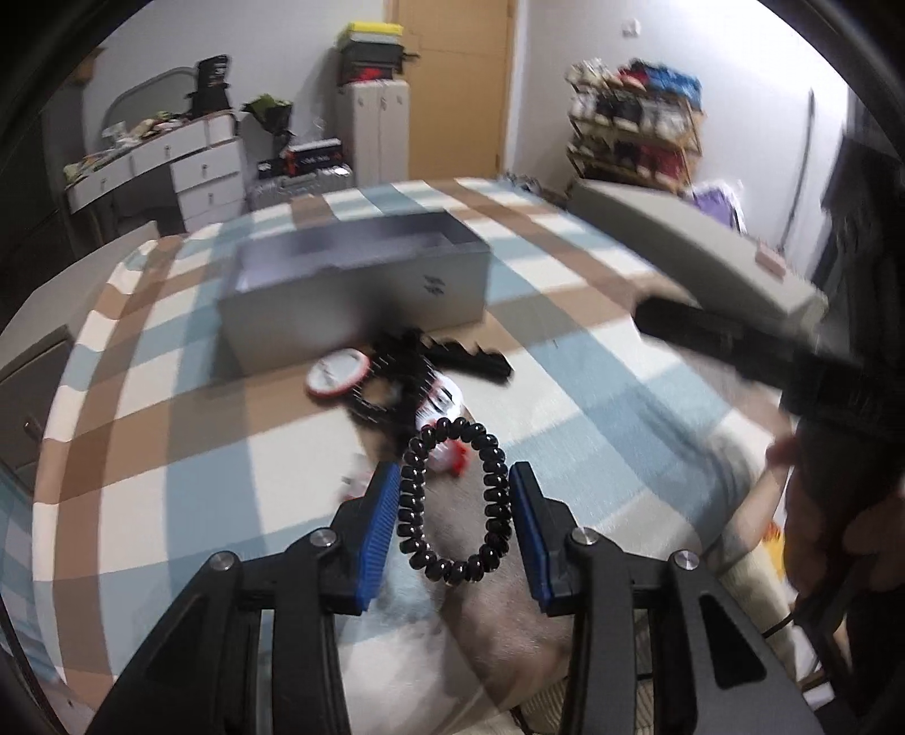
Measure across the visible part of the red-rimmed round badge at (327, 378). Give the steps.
True size ≈ 4.4 cm
Edges: (305, 390), (369, 358)
Size in the image = √((369 - 305)² + (390 - 358)²) = 72 px
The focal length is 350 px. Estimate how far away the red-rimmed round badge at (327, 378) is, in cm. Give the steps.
Distance = focal length · true size / size in the image = 350 · 4.4 / 72 = 21.4 cm
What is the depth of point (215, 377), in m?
0.209
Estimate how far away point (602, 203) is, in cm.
48.3
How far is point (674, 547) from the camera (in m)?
0.140
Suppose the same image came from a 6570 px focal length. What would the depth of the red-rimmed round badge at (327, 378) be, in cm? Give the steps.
Distance = focal length · true size / size in the image = 6570 · 4.4 / 72 = 401.5 cm
